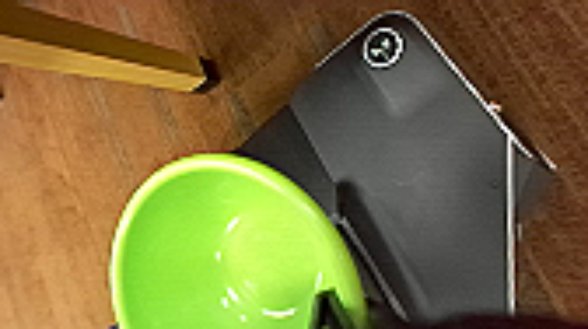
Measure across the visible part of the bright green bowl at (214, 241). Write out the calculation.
Actual size ≈ 10.0 cm
Edges: (117, 241), (341, 241)
Apparent size = 341 - 117 = 224 px
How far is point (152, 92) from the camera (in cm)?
112.3
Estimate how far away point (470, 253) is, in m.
0.380
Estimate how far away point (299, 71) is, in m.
0.811
